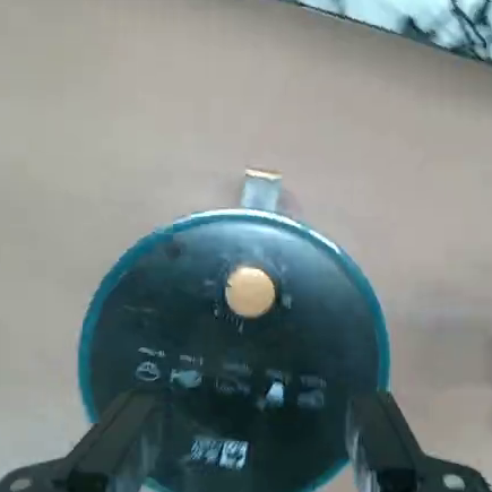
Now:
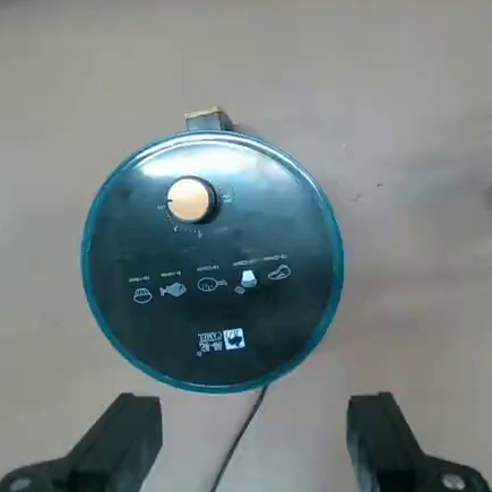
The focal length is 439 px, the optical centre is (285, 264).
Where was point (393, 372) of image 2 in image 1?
[340, 490]
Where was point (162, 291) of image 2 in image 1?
[173, 374]
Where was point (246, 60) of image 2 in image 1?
[309, 130]
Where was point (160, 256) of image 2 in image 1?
[186, 335]
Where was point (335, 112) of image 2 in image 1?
[376, 214]
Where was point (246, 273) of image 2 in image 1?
[275, 386]
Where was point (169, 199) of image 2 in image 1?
[228, 284]
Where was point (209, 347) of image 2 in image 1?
[201, 455]
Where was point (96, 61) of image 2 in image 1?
[157, 68]
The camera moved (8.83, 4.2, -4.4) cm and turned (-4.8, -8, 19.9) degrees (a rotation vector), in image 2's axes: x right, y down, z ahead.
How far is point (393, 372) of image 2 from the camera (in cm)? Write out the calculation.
In image 1: (340, 490)
Lens distortion: small
Corrected for the turn = (340, 490) rotated by (4.8, 8, -19.9) degrees = (468, 411)
Shift in x = 468 − 393 = 75 px
Pixels from centre = 468 − 285 = 183 px
Depth = (focal length × move right − pixels from centre × move ahead) / shift = (439 × 8.83 − 183 × (-4.4)) / 75 = (3876.37 − (-805.2)) / 75 = 4681.57 / 75 = 62.4 cm
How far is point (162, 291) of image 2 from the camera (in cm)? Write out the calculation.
In image 1: (173, 374)
Lens distortion: small
Corrected for the turn = (173, 374) rotated by (4.8, 8, -19.9) degrees = (273, 354)
Shift in x = 273 − 162 = 111 px
Pixels from centre = 273 − 285 = -12 px
Depth = (focal length × move right − pixels from centre × move ahead) / shift = (439 × 8.83 − (-12) × (-4.4)) / 111 = (3876.37 − 52.8) / 111 = 3823.57 / 111 = 34.4 cm
